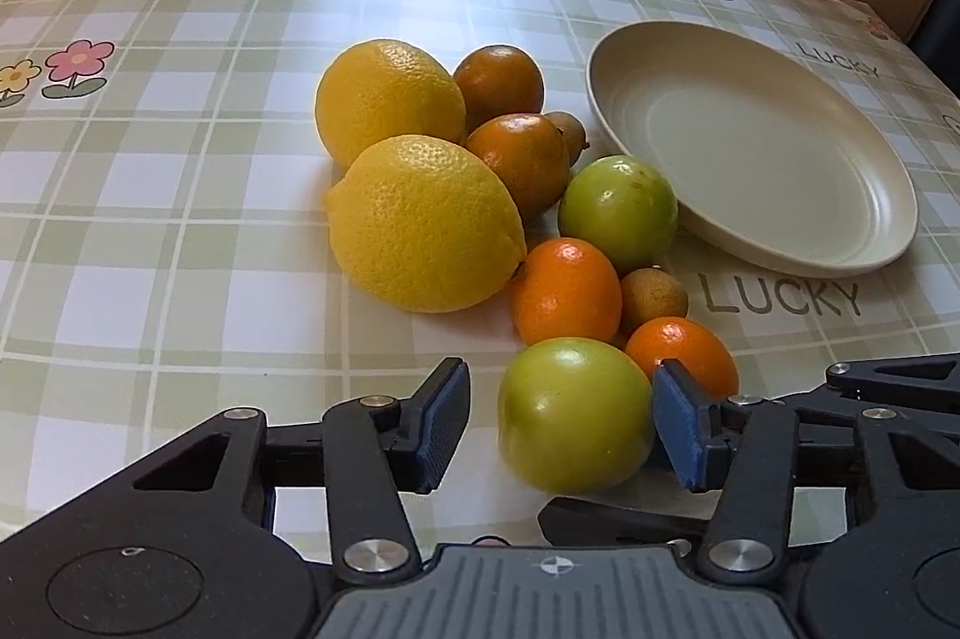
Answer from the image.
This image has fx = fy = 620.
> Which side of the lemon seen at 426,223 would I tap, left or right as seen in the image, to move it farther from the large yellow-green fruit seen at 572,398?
right
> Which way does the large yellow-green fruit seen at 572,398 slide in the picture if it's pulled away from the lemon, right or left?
right
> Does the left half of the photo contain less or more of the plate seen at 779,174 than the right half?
less
